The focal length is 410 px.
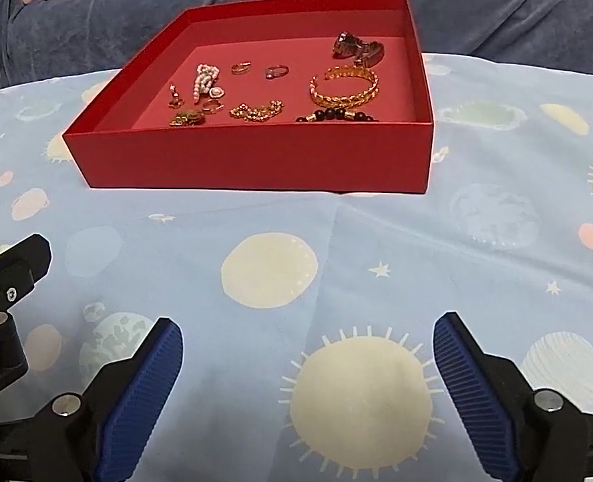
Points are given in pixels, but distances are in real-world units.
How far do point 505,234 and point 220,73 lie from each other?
29.7cm

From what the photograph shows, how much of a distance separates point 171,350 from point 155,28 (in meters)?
0.93

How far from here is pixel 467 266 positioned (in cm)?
20.2

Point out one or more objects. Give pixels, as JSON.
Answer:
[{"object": "bangle", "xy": [344, 86]}]

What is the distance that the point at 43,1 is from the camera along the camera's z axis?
33.88 inches

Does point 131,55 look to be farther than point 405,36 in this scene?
Yes

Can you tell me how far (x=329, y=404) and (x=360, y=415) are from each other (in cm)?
1.4

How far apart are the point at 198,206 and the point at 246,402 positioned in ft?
0.43

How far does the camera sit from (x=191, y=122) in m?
0.31

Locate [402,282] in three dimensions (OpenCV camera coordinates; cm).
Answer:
(5.3, 2.1, 20.2)

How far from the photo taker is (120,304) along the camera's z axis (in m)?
0.21

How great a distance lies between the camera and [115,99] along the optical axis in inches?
11.78

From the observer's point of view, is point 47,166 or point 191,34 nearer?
point 47,166

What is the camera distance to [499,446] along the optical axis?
67 millimetres

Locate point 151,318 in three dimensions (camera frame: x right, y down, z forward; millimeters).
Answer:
(-76, 42, 204)

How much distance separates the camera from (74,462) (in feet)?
0.19

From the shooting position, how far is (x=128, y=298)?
8.42 inches

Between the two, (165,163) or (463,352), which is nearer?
(463,352)
